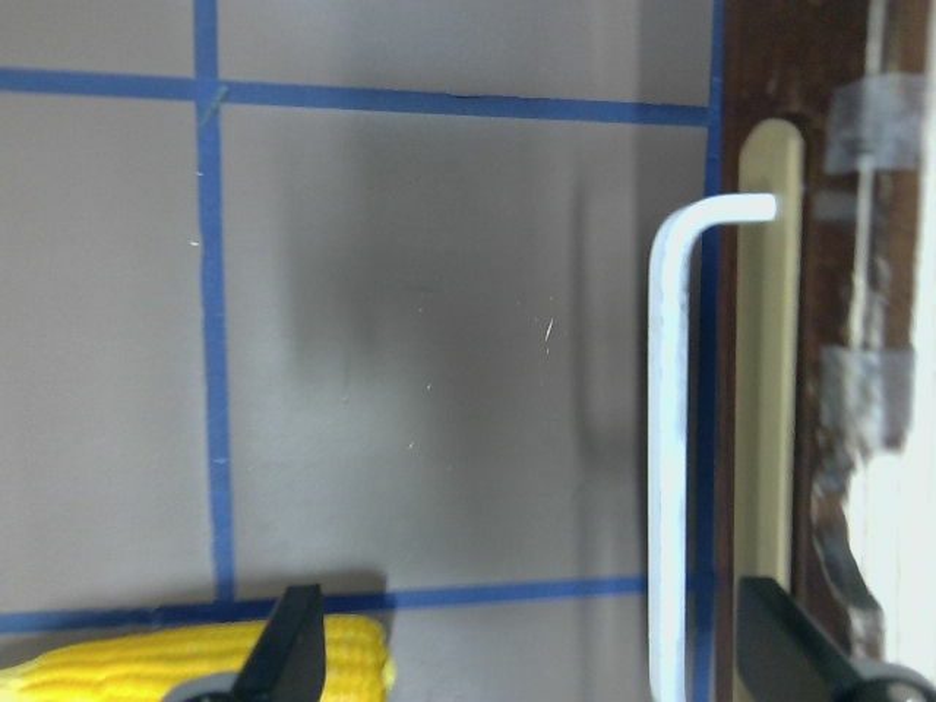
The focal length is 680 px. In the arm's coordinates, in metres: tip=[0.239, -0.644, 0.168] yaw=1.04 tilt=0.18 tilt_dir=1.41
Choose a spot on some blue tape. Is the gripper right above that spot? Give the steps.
Blue tape: pixel (470, 595)
Going straight down, the gripper lands at: (441, 455)
Error right in the picture ≈ 0.013 m
Error up in the picture ≈ -0.072 m
Picture right, in the arm's axes = (cos(yaw), sin(yaw)) = (cos(1.04), sin(1.04)) = (0.506, 0.862)
Picture up, in the arm's axes = (-sin(yaw), cos(yaw)) = (-0.862, 0.506)
Move = error right · picture right + error up · picture up = 0.013 · (0.506, 0.862) + (-0.072) · (-0.862, 0.506) = (0.069, -0.025) m
New position = tip + move = (0.239, -0.644) + (0.069, -0.025) = (0.308, -0.669) m
Distance to move = √(0.069² + (-0.025)²) = 0.073 m
Lined up (within 0.02 m)? 0.073 ≥ 0.02, so no
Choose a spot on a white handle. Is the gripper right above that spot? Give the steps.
White handle: pixel (667, 364)
Going straight down, the gripper lands at: (441, 455)
Error right in the picture ≈ 0.049 m
Error up in the picture ≈ 0.052 m
Picture right, in the arm's axes = (cos(yaw), sin(yaw)) = (cos(1.04), sin(1.04)) = (0.506, 0.862)
Picture up, in the arm's axes = (-sin(yaw), cos(yaw)) = (-0.862, 0.506)
Move = error right · picture right + error up · picture up = 0.049 · (0.506, 0.862) + 0.052 · (-0.862, 0.506) = (-0.020, 0.069) m
New position = tip + move = (0.239, -0.644) + (-0.020, 0.069) = (0.219, -0.575) m
Distance to move = √((-0.020)² + 0.069²) = 0.072 m
Lined up (within 0.02 m)? 0.072 ≥ 0.02, so no
